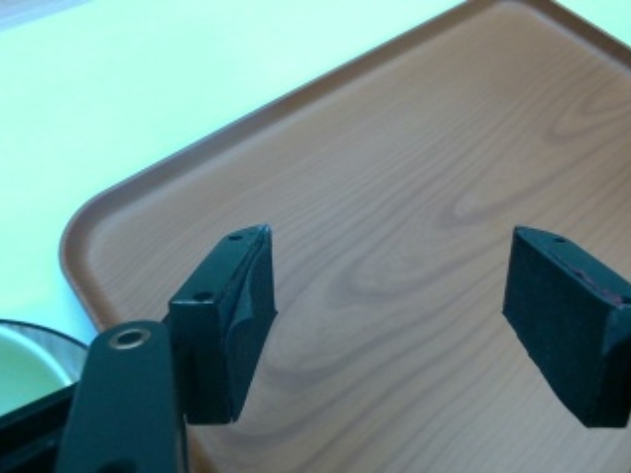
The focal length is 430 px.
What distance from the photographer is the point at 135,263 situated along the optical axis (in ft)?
0.72

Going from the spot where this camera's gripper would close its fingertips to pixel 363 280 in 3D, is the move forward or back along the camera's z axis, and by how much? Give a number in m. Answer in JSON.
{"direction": "forward", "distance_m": 0.103}

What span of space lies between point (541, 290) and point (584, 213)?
19.0 centimetres

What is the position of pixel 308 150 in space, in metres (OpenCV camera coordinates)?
(-0.004, -0.051, 0.256)

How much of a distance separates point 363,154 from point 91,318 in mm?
164

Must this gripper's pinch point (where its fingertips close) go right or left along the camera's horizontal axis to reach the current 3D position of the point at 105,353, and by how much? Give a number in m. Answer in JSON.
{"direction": "left", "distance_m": 0.050}

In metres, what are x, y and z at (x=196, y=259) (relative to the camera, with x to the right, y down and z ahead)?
(-0.059, 0.011, 0.221)

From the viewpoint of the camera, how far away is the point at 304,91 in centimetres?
26.8

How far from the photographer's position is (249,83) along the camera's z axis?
285mm

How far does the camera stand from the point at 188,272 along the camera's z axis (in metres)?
0.22

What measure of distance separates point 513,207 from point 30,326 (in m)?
0.24

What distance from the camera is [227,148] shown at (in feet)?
0.83

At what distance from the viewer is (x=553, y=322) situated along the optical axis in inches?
3.14

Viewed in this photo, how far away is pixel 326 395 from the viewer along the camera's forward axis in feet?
0.62

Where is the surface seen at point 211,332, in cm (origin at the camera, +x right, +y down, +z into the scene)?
(-1.7, 1.6, 7.3)

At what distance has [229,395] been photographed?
0.08m

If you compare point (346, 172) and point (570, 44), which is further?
point (570, 44)

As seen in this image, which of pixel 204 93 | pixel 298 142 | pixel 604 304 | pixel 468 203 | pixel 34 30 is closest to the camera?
pixel 604 304

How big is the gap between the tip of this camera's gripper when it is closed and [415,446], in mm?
108

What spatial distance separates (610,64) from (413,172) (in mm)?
190

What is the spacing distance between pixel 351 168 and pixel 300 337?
0.10 metres

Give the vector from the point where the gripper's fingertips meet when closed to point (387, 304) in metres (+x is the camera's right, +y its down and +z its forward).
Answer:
(0.017, 0.026, 0.097)

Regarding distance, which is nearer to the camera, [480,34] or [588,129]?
[588,129]

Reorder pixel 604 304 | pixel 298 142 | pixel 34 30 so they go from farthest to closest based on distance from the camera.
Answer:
1. pixel 34 30
2. pixel 298 142
3. pixel 604 304

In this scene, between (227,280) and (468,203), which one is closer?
(227,280)

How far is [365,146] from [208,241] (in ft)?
0.35

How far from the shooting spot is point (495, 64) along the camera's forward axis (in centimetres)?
29.6
